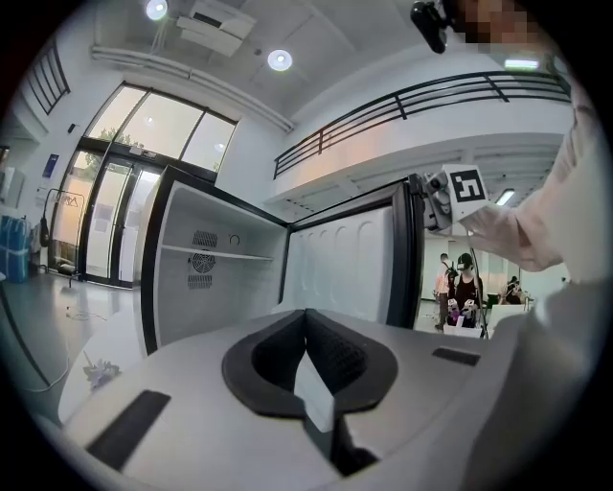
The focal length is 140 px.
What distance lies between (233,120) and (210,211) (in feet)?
15.624

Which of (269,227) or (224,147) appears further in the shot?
(224,147)

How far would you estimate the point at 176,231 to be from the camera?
358 millimetres

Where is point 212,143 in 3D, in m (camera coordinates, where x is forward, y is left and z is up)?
(2.876, 2.361, 2.452)

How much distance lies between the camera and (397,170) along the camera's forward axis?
2072 millimetres

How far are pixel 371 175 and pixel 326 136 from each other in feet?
4.066

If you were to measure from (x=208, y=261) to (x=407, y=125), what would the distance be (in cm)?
242.2

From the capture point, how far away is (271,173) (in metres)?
3.809

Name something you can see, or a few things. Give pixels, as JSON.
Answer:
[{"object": "door", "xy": [350, 272]}]

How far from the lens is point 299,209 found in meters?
4.469

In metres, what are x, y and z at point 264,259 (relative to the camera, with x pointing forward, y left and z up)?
(0.517, 0.149, -0.071)

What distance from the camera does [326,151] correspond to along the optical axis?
2396mm

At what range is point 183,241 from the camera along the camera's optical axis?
38.0 centimetres

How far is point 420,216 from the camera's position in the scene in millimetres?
215

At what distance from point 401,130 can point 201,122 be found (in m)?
4.406

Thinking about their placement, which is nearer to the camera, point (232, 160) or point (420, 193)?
point (420, 193)

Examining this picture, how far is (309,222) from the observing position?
0.464 meters

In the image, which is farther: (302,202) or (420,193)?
(302,202)
